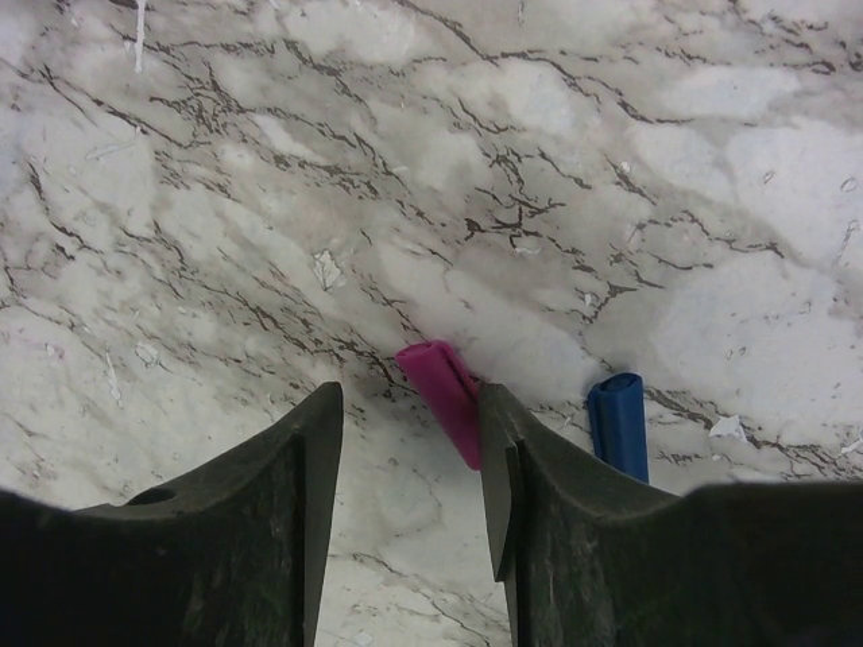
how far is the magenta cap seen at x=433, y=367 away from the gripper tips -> The gap is 1.0 centimetres.
